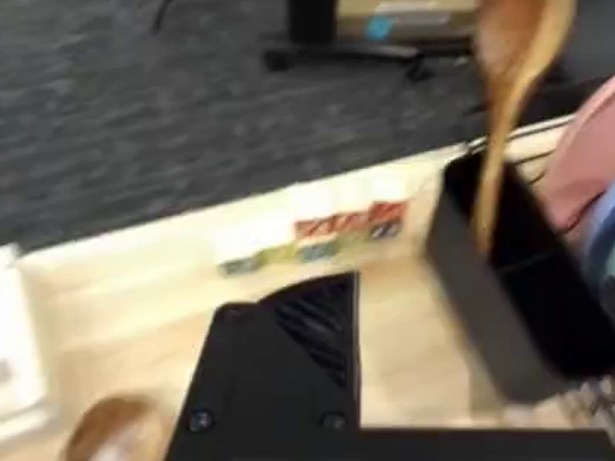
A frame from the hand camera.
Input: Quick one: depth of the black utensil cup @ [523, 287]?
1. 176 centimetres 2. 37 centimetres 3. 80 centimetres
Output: 2.
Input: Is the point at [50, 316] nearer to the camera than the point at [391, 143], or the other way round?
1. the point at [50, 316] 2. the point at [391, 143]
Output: 1.
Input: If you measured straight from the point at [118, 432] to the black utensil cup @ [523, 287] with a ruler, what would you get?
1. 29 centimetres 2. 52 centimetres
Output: 1.
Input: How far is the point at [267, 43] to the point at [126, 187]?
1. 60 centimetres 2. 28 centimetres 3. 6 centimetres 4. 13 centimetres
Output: 1.
